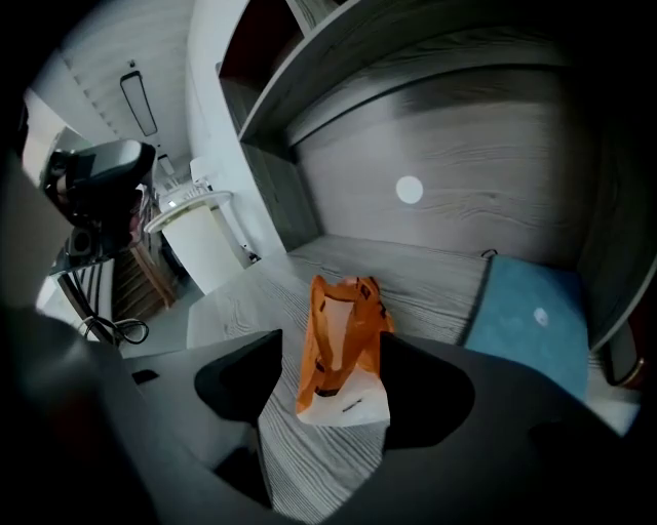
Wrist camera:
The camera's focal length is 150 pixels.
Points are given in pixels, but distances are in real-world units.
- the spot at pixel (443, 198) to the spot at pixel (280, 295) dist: 32.8 centimeters
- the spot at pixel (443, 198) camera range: 20.3 centimeters
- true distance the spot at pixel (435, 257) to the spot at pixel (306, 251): 30.7 centimeters
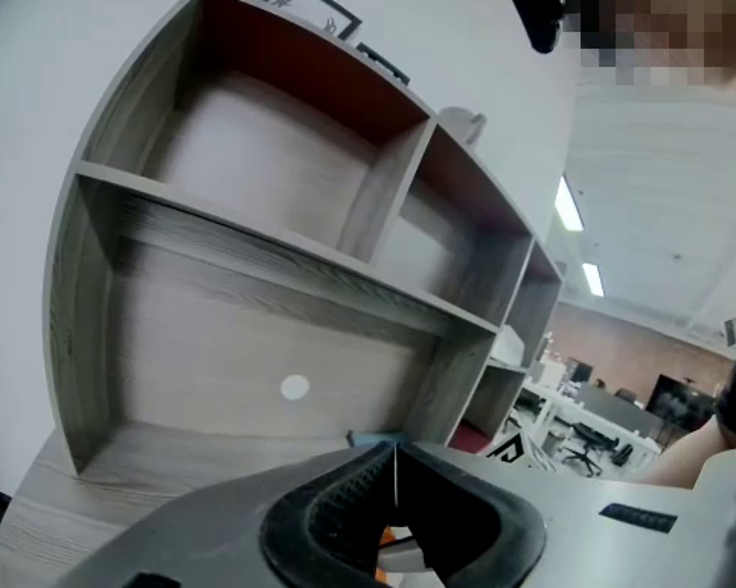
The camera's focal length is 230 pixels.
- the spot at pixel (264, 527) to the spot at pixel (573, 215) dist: 264.8 centimeters
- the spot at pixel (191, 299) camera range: 28.4 centimeters
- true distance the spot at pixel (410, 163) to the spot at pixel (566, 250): 402.4 centimeters
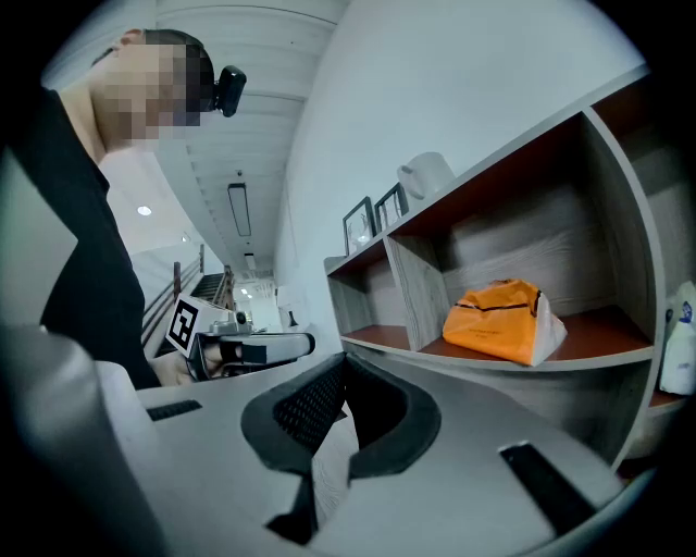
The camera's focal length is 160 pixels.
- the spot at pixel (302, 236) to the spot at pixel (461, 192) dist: 124.6 centimeters
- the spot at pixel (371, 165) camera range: 46.7 centimeters
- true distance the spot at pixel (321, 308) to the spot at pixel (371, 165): 87.7 centimeters
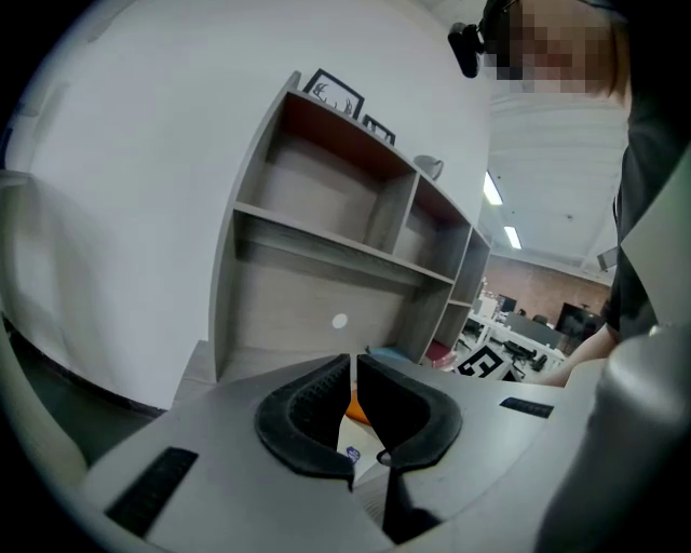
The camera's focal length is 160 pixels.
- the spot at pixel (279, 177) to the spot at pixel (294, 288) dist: 26.6 centimeters
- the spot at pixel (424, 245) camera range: 57.1 centimeters
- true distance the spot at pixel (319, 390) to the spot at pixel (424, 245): 60.4 centimeters
